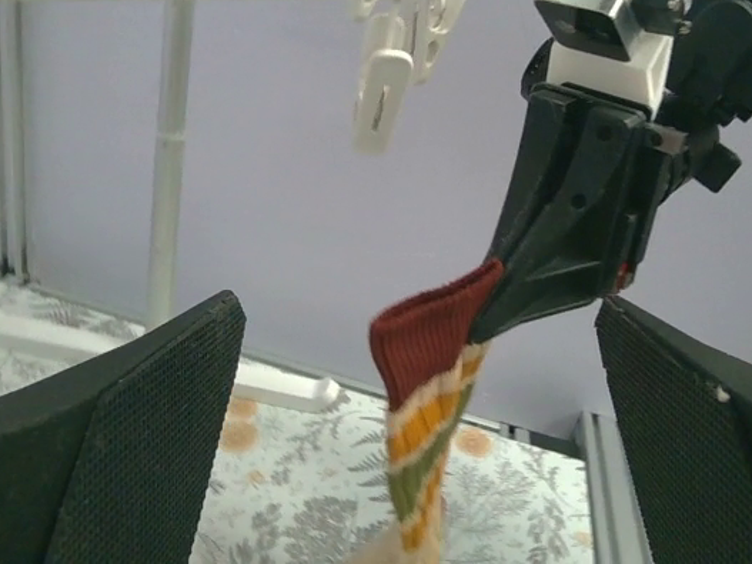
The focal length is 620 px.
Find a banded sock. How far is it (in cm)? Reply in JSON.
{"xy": [425, 357], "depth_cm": 25.5}
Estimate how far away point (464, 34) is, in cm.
61.4
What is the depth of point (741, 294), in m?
0.671
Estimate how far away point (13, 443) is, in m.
0.067
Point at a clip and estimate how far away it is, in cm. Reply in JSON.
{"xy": [388, 64], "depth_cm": 23.3}
